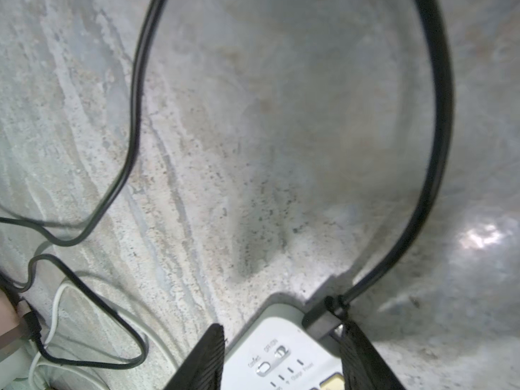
Question: How would you describe where the black plug located at (x=320, y=321) is, relative to the fingers, on all three gripper axes? Report lengths in inches. Count right and down and forward as positive.
Answer: [0.6, -0.3, 0.0]

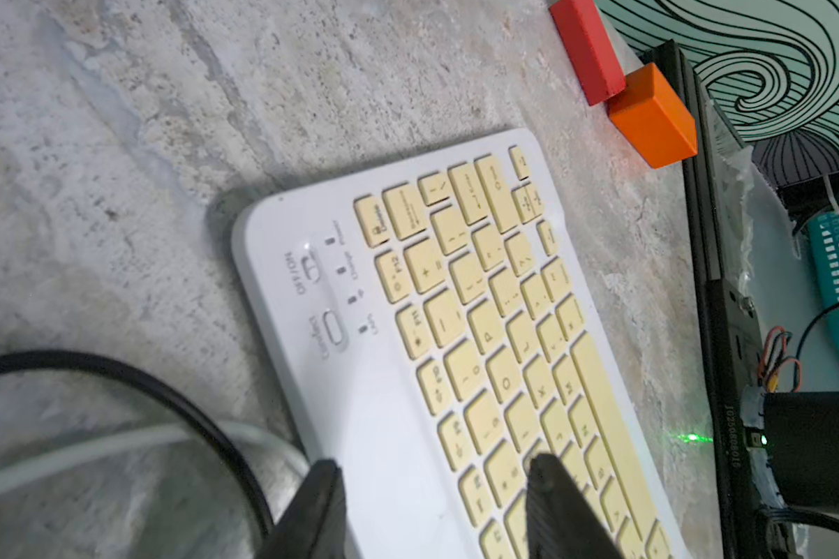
Question: How would you describe where the red block located at (x=585, y=45) is, relative to the fingers, on all three gripper axes? Report lengths in inches. Use signs: + is right and down and forward.
Answer: [3.4, -1.8, 8.5]

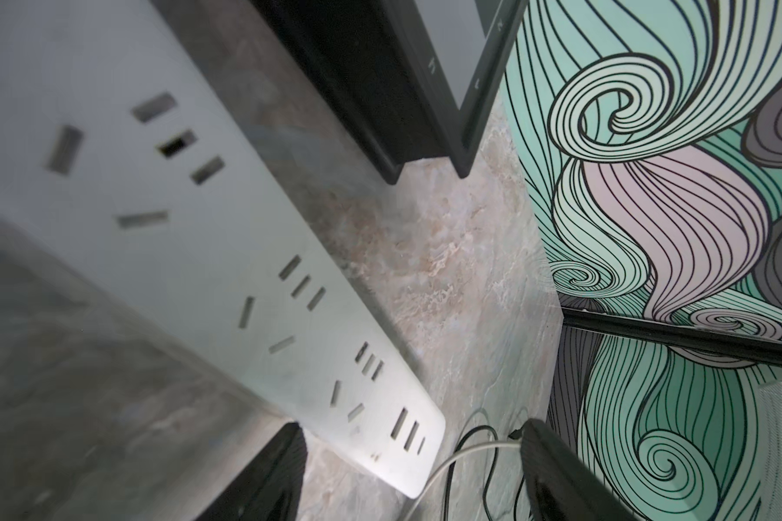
Question: How would you describe where the white power strip located at (x=226, y=253) is, relative to the fingers, on all three gripper axes? Report lengths in inches. Use signs: + is right and down and forward.
Answer: [-1.9, -2.2, 0.2]

